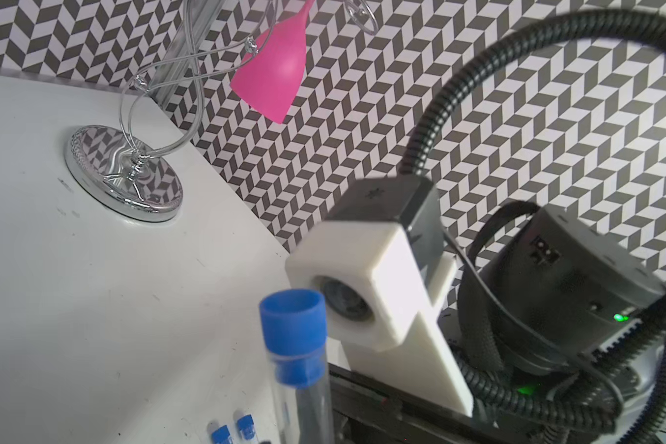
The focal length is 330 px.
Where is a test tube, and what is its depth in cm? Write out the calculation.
Position in the image: (299, 395)
Opposite edges: (275, 414), (331, 410)
Size in pixels = sqrt((331 - 275)**2 + (414 - 410)**2) = 56 px
True size ~ 1.3 cm
Distance = focal length * true size / size in pixels = 330 * 1.3 / 56 = 7.7 cm
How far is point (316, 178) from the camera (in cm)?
66.8
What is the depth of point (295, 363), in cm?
6.9
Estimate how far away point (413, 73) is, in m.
0.561
